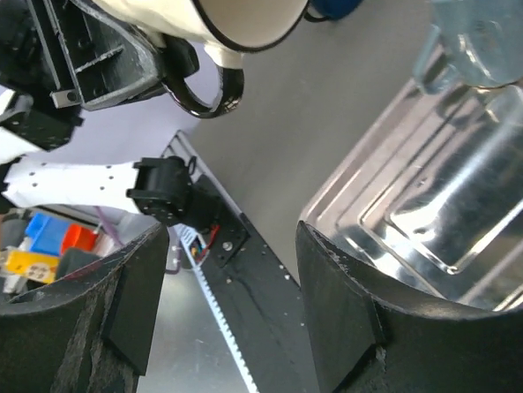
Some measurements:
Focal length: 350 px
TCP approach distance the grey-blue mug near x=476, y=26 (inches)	8.0
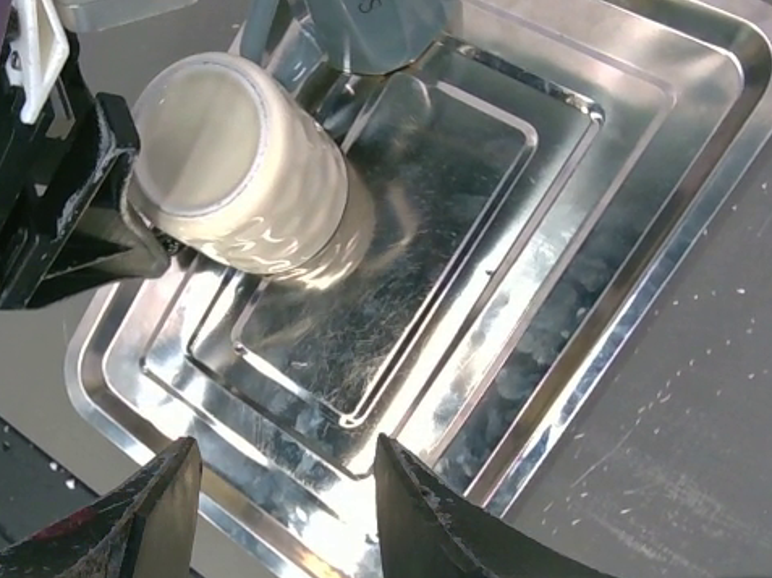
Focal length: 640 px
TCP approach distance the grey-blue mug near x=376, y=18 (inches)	9.0
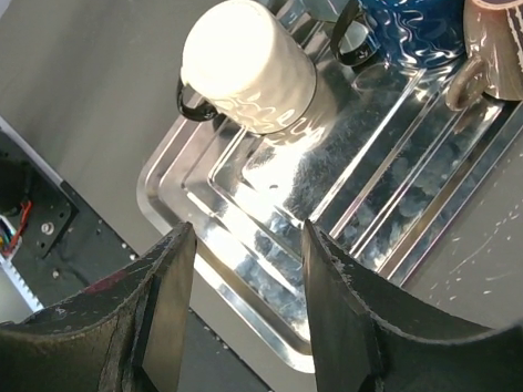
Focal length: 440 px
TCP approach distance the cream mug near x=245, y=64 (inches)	7.3
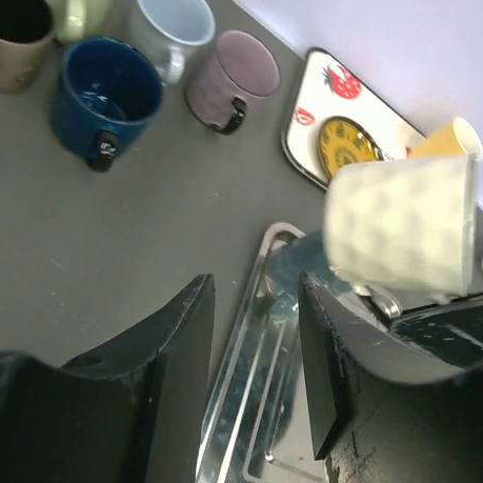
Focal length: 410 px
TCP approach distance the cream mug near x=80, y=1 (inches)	12.6
